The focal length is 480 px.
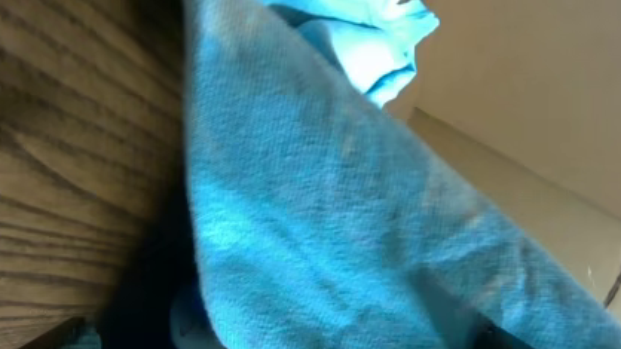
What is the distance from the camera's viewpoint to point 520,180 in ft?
3.00

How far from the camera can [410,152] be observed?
9.8 cm

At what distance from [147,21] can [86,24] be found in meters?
0.02

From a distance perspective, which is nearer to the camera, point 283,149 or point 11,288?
point 283,149

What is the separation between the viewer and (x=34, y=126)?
0.384 ft

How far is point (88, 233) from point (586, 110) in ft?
2.11

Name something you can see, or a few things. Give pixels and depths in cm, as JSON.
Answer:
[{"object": "blue cloth", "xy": [317, 202], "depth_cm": 9.2}]

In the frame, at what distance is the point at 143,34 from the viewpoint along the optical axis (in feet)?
0.45

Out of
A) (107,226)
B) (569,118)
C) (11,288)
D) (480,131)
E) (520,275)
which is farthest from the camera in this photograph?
(480,131)

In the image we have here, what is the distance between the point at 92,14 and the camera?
11.5 cm

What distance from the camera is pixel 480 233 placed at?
0.09 m

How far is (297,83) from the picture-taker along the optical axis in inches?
3.79

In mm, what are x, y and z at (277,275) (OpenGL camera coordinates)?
(-7, -20, -93)

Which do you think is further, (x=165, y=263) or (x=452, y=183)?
(x=165, y=263)

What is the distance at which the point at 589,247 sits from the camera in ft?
2.92

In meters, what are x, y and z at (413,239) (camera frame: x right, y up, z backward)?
(0.019, -0.012, -0.092)

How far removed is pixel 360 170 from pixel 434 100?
81.7 centimetres

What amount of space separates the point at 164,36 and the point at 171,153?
5.4cm
